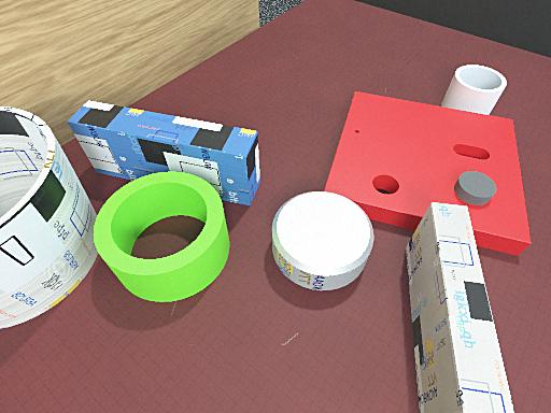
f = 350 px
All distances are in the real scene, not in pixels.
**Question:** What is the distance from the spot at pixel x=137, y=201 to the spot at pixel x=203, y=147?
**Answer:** 7.5 centimetres

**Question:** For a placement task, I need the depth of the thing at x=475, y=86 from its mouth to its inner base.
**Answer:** 4.0 centimetres

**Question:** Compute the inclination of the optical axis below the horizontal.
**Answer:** 52 deg

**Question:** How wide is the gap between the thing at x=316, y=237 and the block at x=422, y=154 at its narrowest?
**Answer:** 0.5 centimetres

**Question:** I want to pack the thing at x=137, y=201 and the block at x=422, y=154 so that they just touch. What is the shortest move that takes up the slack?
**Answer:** 9.5 centimetres

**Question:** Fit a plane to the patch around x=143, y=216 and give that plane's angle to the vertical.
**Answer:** 0 deg

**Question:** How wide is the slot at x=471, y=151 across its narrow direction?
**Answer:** 1.8 centimetres

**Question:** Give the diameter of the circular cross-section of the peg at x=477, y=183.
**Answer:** 3.3 centimetres

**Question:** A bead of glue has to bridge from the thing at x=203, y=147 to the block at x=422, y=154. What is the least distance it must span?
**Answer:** 6.8 centimetres

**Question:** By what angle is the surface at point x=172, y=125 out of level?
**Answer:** 0 deg

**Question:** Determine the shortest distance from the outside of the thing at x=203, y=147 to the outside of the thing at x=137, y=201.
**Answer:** 1.4 centimetres

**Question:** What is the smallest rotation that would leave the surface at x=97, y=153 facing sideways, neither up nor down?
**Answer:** 0 deg

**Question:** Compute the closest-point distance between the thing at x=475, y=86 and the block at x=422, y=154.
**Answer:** 0.7 centimetres

